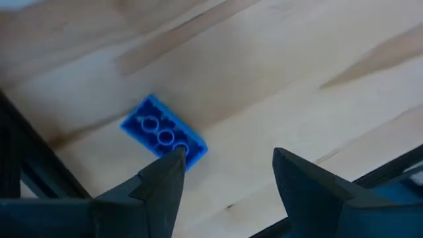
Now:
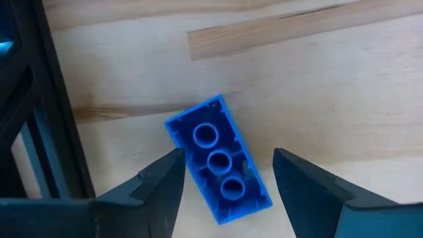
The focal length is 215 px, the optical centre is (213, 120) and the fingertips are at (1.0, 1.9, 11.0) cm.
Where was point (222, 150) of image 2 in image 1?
[164, 129]
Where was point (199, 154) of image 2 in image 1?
[151, 137]
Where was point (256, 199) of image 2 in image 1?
[198, 150]
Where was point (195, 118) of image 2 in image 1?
[139, 116]
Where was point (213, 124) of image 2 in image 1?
[152, 115]
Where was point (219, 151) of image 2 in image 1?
[162, 130]
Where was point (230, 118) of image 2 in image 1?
[162, 107]
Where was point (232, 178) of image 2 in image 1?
[178, 144]
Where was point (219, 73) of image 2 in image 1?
[145, 79]
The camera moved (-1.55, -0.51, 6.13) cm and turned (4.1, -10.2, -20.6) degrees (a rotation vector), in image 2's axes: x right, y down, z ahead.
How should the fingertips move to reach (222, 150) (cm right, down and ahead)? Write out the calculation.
Same point in image 1: (164, 129)
Lens distortion: small
Without the rotation = (164, 129) rotated by (-4.1, 10.2, 20.6) degrees = (199, 133)
Parallax in x = 199 - 222 = -23 px
Pixels from centre = 199 - 213 = -14 px
Depth = (focal length × move right - pixels from centre × move ahead) / parallax = (215 × (-1.55) - (-14) × 6.13) / (-23) = (-333.25 - (-85.82)) / (-23) = -247.43 / (-23) = 10.8 cm
Right of the camera = (x - centre x) × depth / focal length = (222 - 213) × 10.8 / 215 = 0.5 cm
Down from the camera = (y - centre y) × depth / focal length = (150 - 120) × 10.8 / 215 = 1.5 cm
From the fingertips = (right, down, depth) - fingertips = (0.5, 1.5, 10.8) - (1.0, 1.9, 11.0) = (-0.5, -0.4, -0.2) cm
Between the fingers? yes
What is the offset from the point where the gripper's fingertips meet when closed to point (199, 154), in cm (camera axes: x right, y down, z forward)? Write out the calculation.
Same point in image 1: (151, 137)
Lens distortion: small
Without the rotation = (151, 137) rotated by (-4.1, 10.2, 20.6) degrees = (185, 136)
Parallax in y = 136 - 154 = -18 px
Pixels from centre = 136 - 120 = 16 px
Depth = (focal length × move down - pixels from centre × move ahead) / parallax = (215 × (-0.51) - 16 × 6.13) / (-18) = (-109.65 - 98.08) / (-18) = -207.73 / (-18) = 11.5 cm
Right of the camera = (x - centre x) × depth / focal length = (199 - 213) × 11.5 / 215 = -0.7 cm
Down from the camera = (y - centre y) × depth / focal length = (154 - 120) × 11.5 / 215 = 1.8 cm
From the fingertips = (right, down, depth) - fingertips = (-0.7, 1.8, 11.5) - (1.0, 1.9, 11.0) = (-1.7, -0.1, 0.5) cm
Between the fingers? maybe
